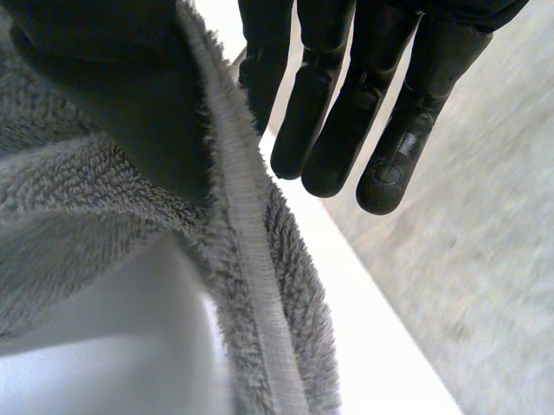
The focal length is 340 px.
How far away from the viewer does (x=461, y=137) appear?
56.1 cm

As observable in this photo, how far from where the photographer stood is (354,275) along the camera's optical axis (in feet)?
1.94

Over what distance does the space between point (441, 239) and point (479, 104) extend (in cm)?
22.8

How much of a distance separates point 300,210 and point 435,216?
0.759ft

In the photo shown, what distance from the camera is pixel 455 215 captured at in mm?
551

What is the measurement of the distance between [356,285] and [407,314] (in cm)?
10.1

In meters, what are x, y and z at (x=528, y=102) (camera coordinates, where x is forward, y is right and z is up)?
(0.513, 0.386, 0.155)

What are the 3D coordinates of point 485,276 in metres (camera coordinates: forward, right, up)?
(0.517, 0.323, -0.110)

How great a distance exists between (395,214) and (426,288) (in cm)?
13.4

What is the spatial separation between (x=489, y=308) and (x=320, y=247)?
270mm

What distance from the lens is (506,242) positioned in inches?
19.96

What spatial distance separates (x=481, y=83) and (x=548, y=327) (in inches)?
14.98

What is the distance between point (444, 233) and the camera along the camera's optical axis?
559mm

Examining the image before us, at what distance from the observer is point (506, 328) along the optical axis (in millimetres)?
493

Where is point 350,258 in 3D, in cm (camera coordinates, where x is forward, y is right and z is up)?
(62.6, 14.0, -9.8)

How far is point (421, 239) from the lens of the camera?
578mm

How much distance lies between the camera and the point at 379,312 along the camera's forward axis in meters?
0.56

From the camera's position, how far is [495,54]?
0.55 m
